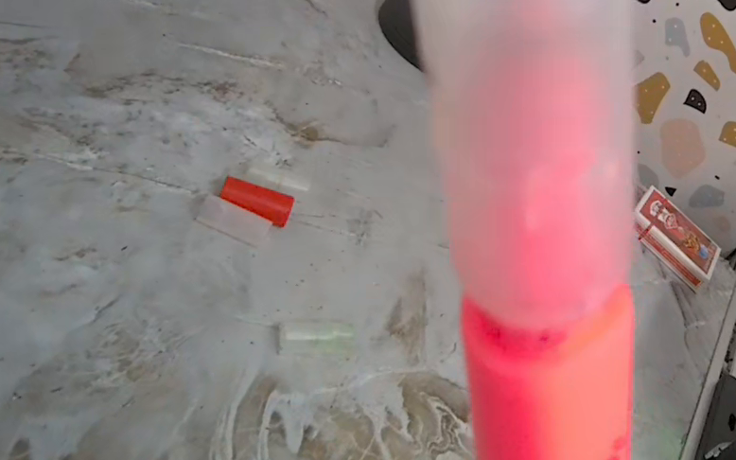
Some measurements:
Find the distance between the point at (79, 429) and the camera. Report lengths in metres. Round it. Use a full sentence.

The distance between the lens and the point at (79, 429) is 0.32 m.

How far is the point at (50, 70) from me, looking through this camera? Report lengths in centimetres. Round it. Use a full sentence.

The range from the camera to the point at (50, 70) is 42 cm.

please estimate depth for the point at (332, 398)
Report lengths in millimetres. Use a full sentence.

From the viewpoint of this photo, the point at (332, 398) is 360 mm away.

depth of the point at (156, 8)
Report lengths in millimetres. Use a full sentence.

The camera is separated from the point at (156, 8) by 487 mm.

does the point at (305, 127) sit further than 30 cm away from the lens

Yes.

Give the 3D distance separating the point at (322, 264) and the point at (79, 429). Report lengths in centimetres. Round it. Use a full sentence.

The distance separating the point at (322, 264) and the point at (79, 429) is roughly 14 cm.

